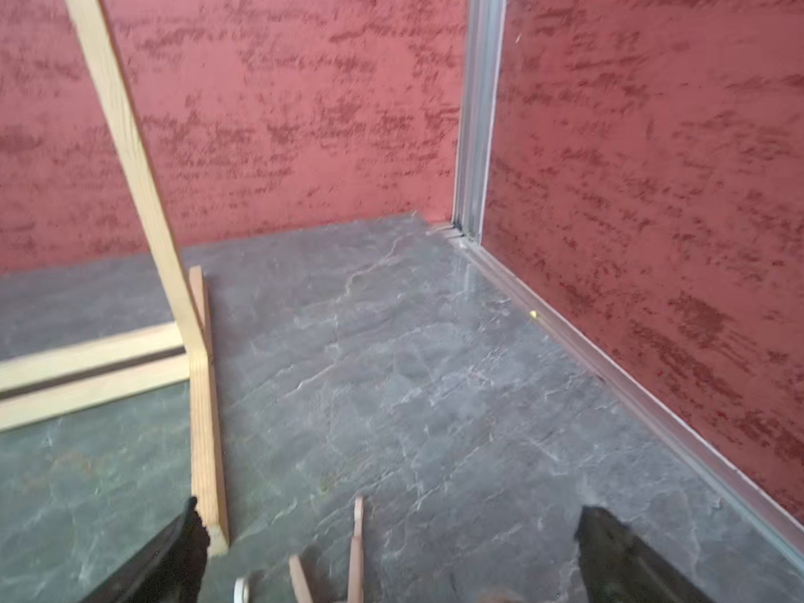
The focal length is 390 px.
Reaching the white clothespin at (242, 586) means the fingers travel 6.6cm left, 9.3cm down and 4.1cm forward.
